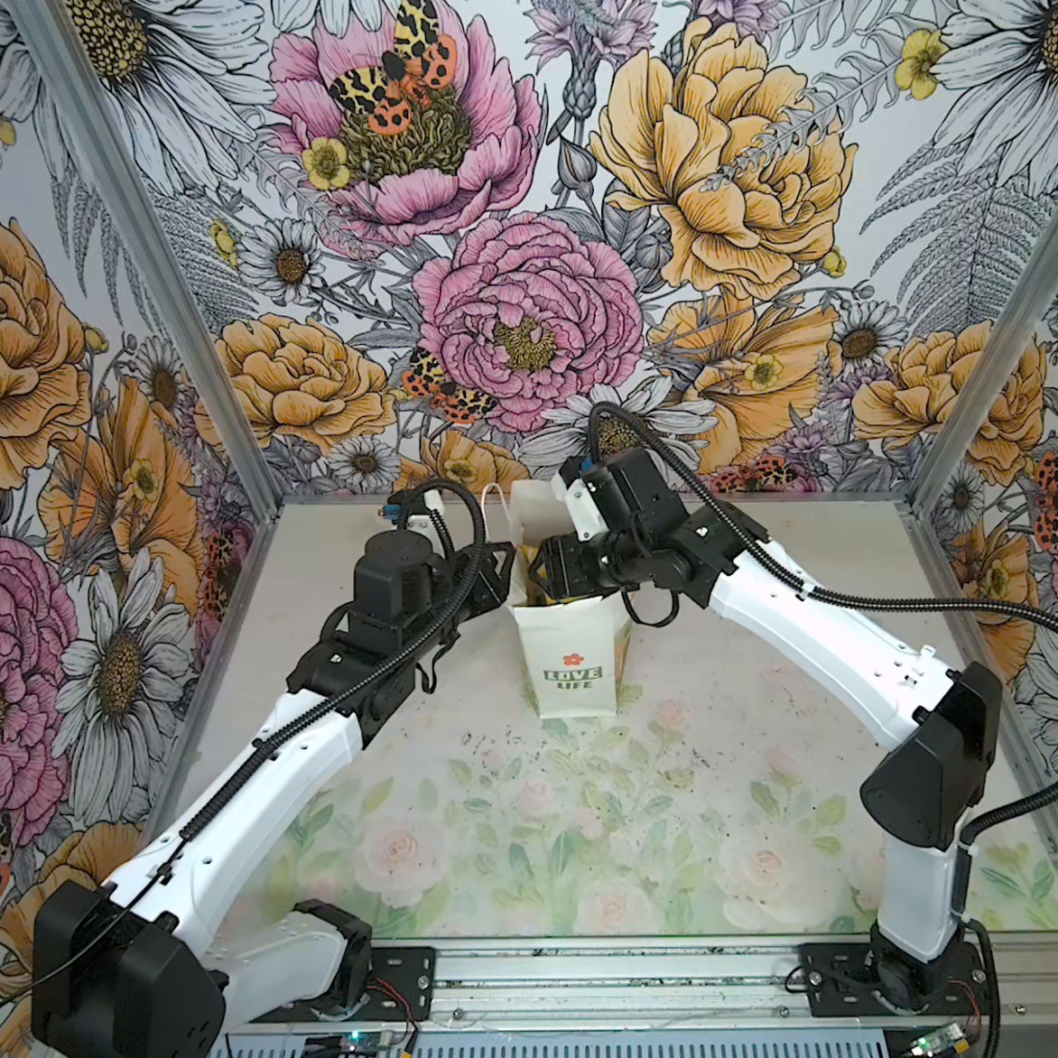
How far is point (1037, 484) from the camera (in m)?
0.983
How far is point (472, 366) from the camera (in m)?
1.068
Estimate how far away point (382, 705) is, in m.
0.553
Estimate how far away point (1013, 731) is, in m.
0.843
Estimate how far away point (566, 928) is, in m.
0.797
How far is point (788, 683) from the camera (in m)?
1.004
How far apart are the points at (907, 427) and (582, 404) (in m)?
0.557
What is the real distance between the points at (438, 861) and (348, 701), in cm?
42.1
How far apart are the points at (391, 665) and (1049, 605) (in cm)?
91.5
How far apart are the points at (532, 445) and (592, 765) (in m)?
0.551
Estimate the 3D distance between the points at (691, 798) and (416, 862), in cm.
35.6
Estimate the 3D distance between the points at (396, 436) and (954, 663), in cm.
96.6
